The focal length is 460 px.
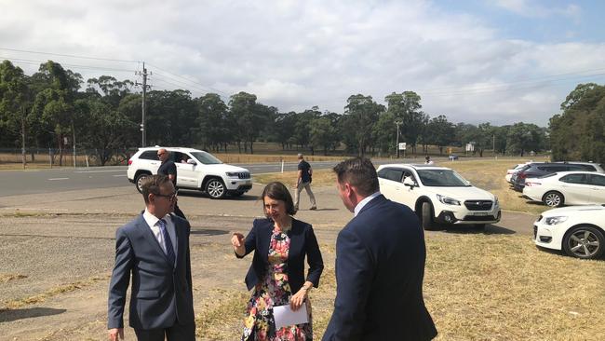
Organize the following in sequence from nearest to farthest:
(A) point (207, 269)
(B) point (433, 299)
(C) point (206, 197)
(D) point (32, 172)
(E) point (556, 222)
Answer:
(B) point (433, 299) → (A) point (207, 269) → (E) point (556, 222) → (C) point (206, 197) → (D) point (32, 172)

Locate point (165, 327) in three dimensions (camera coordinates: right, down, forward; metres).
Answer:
(-0.82, 0.94, 2.78)

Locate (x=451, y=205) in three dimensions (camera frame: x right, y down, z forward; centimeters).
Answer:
(370, 86, 1147)

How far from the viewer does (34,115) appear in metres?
47.2

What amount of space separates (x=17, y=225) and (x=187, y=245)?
31.1ft

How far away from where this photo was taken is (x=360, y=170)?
7.79ft

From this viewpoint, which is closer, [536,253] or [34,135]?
[536,253]

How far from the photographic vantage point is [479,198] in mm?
11586

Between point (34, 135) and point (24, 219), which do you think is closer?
point (24, 219)

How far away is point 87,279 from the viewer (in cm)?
655

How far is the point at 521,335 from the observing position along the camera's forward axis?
487 centimetres

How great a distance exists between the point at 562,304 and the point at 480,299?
1012 millimetres

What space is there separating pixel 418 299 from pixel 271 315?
1261mm

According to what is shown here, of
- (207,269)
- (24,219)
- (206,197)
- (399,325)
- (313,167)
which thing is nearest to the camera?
(399,325)

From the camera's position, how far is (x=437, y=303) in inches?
232

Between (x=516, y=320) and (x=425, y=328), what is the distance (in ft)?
12.0

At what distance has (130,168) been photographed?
17.7m

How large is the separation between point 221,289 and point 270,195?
3414 mm

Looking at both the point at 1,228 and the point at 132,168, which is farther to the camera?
the point at 132,168

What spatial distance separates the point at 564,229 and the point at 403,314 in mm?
8066

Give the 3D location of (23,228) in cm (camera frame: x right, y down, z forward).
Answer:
(-614, 128, 1020)

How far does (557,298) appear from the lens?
20.2 ft

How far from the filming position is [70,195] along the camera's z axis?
55.5 ft
